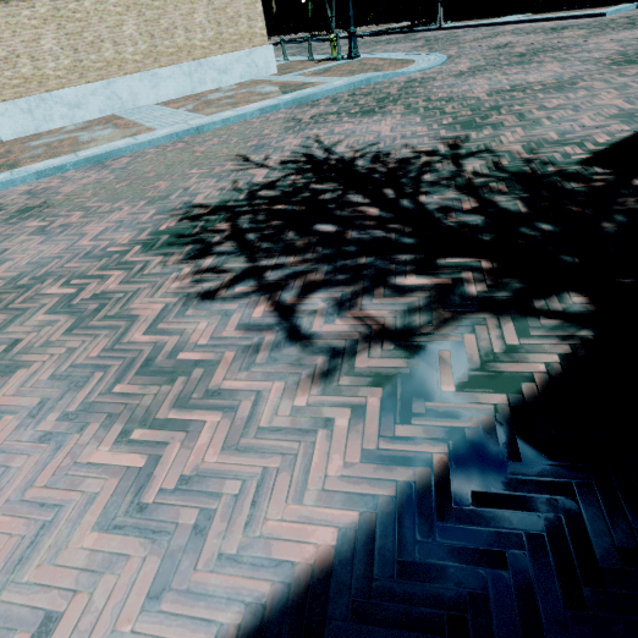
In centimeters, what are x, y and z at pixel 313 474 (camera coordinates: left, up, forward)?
(3, -79, 192)

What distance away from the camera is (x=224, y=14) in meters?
13.8

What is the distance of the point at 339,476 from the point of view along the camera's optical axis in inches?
74.6

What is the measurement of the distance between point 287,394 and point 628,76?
366 inches

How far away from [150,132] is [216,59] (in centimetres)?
667

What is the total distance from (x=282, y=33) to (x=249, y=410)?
4837 cm

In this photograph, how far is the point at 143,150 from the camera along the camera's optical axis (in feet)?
28.1

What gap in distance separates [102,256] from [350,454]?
12.7ft

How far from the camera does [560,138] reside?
5386 mm

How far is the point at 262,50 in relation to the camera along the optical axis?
1483cm

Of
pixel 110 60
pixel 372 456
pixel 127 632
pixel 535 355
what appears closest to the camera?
pixel 127 632

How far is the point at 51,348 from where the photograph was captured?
315 cm

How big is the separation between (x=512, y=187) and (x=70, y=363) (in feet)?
15.0

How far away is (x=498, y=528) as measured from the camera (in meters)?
1.60

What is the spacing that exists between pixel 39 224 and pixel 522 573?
22.2 ft

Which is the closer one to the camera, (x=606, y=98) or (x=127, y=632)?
(x=127, y=632)

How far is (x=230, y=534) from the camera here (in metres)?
1.73

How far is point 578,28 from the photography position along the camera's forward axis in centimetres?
1384

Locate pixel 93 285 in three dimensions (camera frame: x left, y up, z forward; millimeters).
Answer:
(2239, 317, 3928)

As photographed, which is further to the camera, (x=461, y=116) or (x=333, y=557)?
(x=461, y=116)

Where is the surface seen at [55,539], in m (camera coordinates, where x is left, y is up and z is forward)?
(1.28, -1.08, 1.84)

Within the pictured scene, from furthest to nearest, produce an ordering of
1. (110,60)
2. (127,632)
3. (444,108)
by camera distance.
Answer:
(110,60), (444,108), (127,632)

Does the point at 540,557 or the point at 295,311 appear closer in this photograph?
the point at 540,557
